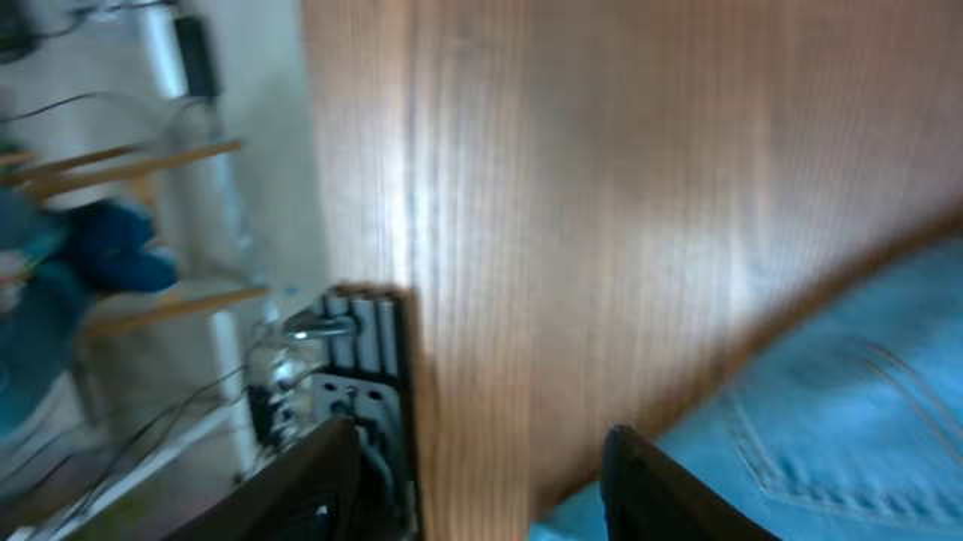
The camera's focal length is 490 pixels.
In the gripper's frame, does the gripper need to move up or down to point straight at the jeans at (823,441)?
down
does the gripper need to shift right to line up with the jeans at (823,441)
yes
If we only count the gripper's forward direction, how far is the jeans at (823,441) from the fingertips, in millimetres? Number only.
102
